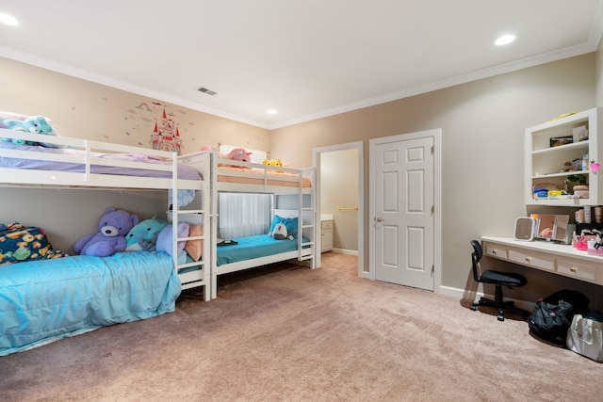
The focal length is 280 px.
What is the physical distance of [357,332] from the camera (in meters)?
2.40

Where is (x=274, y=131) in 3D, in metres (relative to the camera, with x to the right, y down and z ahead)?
(-0.51, -1.33, 5.32)

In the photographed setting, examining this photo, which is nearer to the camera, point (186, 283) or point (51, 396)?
point (51, 396)

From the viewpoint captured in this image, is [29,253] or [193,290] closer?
[29,253]

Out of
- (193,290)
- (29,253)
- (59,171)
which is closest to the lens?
(59,171)

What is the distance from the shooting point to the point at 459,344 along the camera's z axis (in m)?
2.23

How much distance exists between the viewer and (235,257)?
11.5ft

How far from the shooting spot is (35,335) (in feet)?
6.89

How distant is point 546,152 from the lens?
2.72 metres

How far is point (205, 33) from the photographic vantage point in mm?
2447

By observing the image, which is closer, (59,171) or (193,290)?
(59,171)

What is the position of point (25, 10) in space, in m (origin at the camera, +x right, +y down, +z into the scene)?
(-2.14, -1.48, 2.16)

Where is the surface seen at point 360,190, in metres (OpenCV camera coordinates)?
(0.87, -0.15, 4.11)

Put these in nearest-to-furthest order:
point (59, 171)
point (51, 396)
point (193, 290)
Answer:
point (51, 396), point (59, 171), point (193, 290)

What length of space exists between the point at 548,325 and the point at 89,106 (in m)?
5.03

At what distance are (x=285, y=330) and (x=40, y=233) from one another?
2688 millimetres

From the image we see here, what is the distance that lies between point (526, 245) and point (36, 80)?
5142mm

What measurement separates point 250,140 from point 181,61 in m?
2.15

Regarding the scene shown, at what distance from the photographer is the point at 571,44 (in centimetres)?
260

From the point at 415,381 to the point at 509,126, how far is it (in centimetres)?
275

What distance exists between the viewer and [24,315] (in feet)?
6.63

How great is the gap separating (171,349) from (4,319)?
1.14 m

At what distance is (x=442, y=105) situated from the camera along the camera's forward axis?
3.42 m
